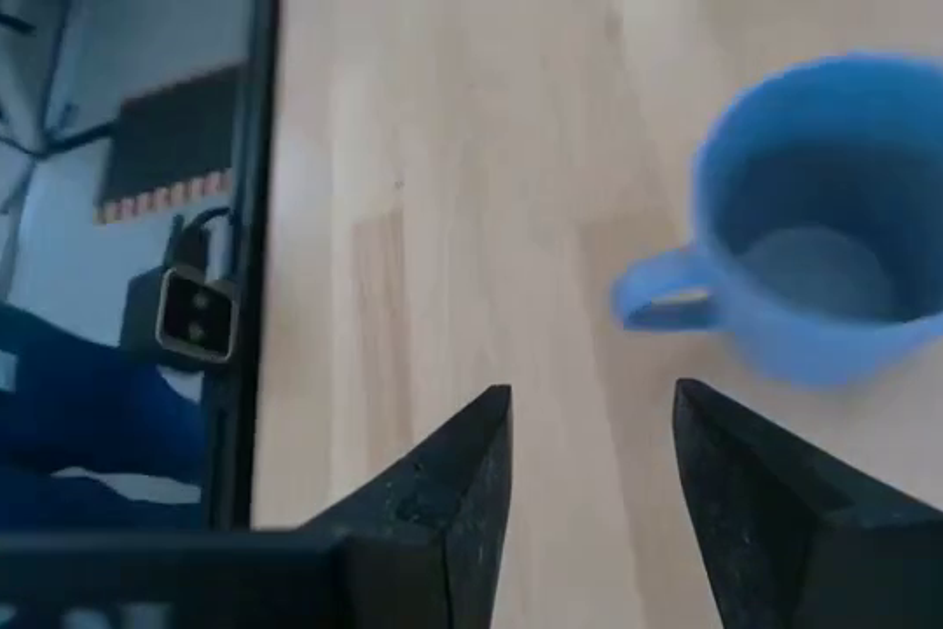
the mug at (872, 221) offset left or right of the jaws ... 119 mm right.
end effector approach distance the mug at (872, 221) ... 125 mm.
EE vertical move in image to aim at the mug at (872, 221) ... Up.
